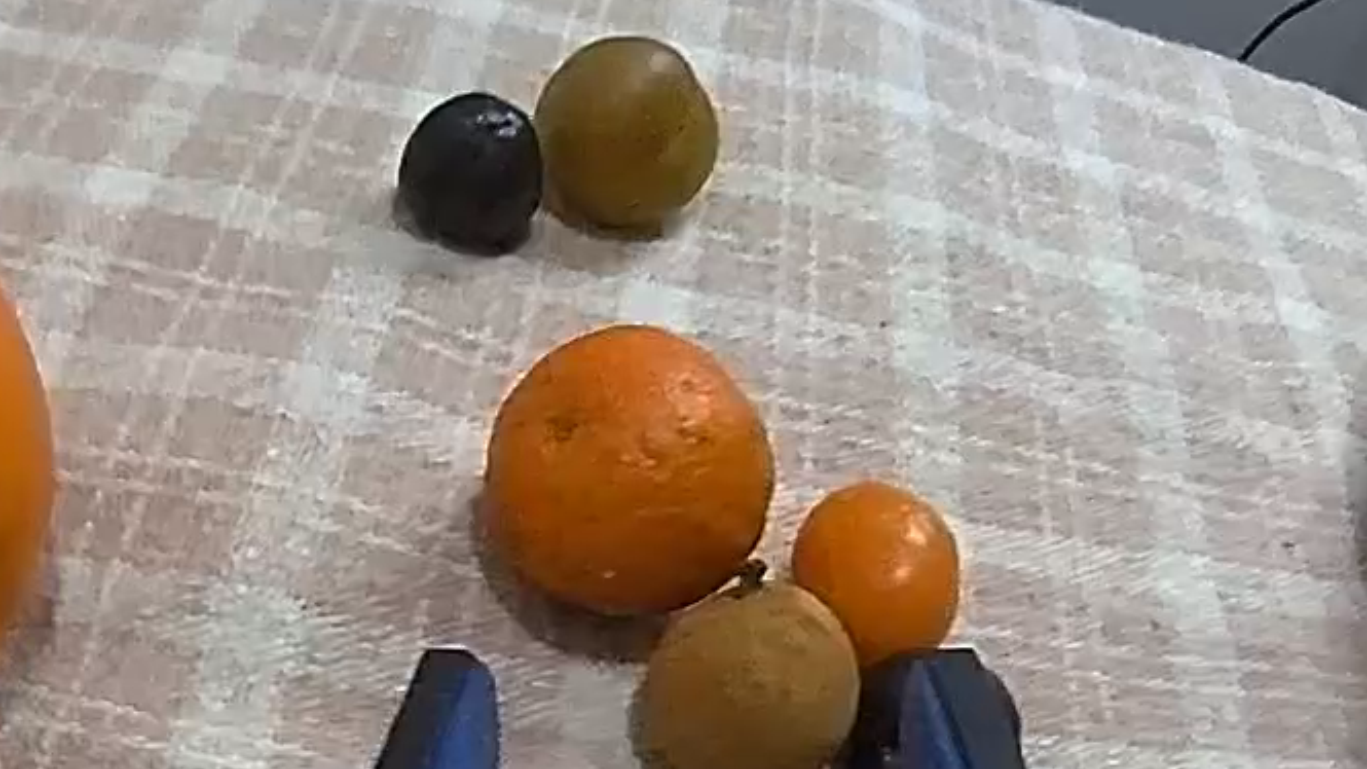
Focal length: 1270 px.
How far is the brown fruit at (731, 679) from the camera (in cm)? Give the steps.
Real size ≈ 2.6 cm
Endpoints: (667, 633), (836, 754)
Size in the image = √((836 - 667)² + (754 - 633)²) = 208 px
Depth = focal length × real size / size in the image = 1270 × 2.6 / 208 = 15.9 cm
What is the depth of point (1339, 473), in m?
0.240
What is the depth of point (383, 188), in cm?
22.3
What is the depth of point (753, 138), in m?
0.261
